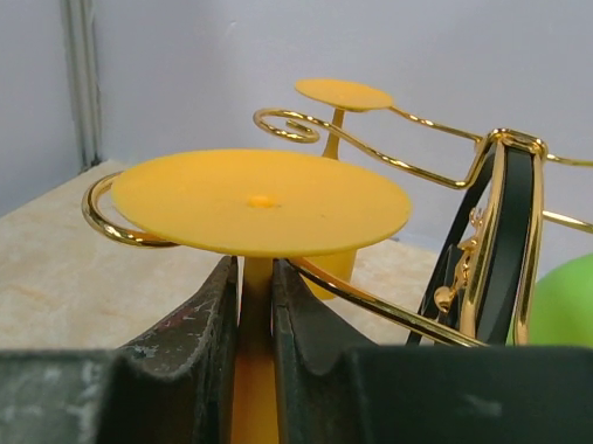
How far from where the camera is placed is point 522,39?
1.780 feet

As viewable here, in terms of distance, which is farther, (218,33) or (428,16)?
(218,33)

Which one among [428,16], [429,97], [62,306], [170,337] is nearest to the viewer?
[170,337]

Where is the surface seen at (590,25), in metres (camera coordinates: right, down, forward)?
(0.324, -0.218, 0.516)

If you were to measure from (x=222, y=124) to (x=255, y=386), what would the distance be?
2.119 ft

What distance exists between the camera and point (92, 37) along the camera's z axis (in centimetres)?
71.6

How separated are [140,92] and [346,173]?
0.69m

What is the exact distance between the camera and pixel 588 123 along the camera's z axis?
0.56 meters

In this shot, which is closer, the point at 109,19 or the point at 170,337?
the point at 170,337

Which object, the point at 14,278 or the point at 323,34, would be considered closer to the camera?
the point at 14,278

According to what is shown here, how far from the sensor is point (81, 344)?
0.44 metres

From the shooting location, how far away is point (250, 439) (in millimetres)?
118

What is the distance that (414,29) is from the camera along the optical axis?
0.57 meters

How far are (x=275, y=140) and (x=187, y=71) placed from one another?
0.17 m

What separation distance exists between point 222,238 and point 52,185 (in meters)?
0.76

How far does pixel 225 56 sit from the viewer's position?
670 mm

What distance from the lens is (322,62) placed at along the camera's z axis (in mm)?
629

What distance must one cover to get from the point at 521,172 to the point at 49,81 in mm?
725

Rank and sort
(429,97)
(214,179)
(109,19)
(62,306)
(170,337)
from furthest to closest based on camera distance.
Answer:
(109,19)
(429,97)
(62,306)
(214,179)
(170,337)

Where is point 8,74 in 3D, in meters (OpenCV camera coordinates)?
(-0.412, -0.212, 0.620)

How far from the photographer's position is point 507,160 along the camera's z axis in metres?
0.19

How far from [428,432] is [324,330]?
60mm

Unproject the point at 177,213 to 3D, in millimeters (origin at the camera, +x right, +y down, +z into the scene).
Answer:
(-29, -2, 111)
